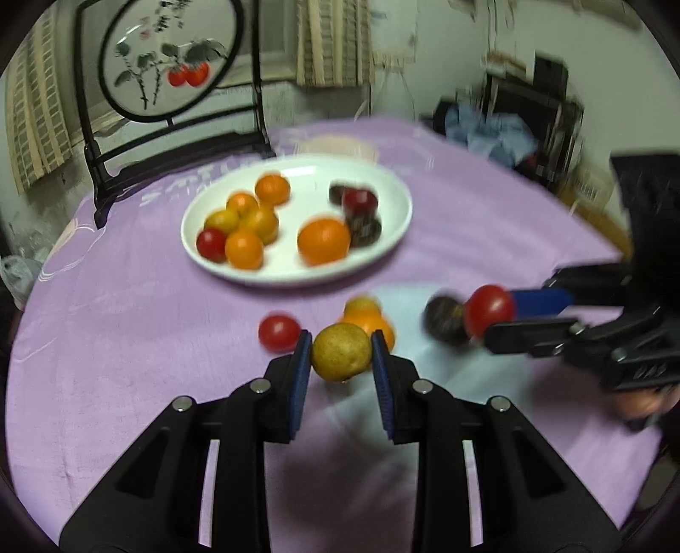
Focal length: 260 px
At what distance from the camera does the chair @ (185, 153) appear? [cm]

It's roughly 39.2 cm from the lens.

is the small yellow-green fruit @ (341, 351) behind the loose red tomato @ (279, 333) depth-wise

no

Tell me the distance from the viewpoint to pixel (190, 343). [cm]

The depth is 17.6 cm.

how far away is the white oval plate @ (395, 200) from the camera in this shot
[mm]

Close to 290 mm.

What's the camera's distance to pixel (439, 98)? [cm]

The depth is 121.4 cm.

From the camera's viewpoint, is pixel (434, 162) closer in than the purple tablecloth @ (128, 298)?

no

